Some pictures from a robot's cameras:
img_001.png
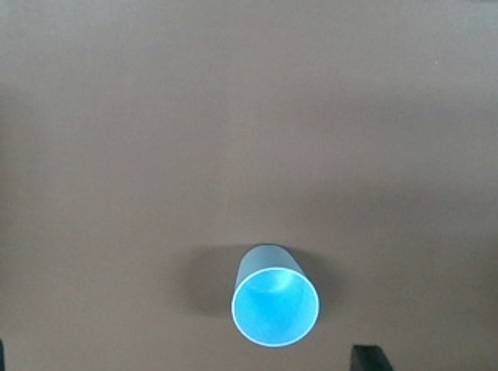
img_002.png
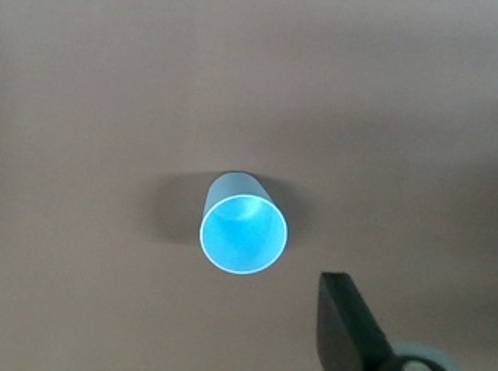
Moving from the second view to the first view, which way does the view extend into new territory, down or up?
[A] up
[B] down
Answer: A
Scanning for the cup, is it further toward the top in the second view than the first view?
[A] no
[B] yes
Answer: B
